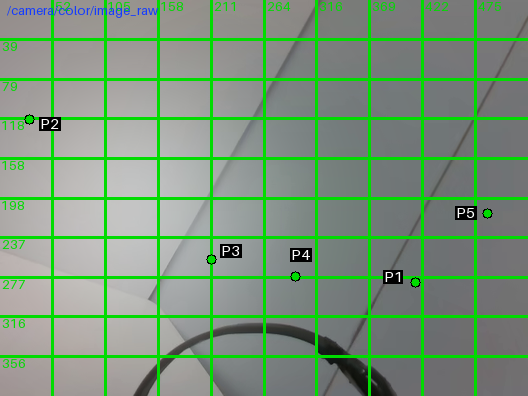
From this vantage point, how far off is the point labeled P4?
65.9 centimeters
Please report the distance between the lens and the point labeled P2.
68.1 centimeters
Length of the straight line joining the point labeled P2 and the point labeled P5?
58.2 centimeters
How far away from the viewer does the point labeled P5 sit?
50.6 centimeters
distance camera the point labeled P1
53.6 centimeters
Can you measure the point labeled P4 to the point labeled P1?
17.3 centimeters
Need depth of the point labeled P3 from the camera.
79.2 centimeters
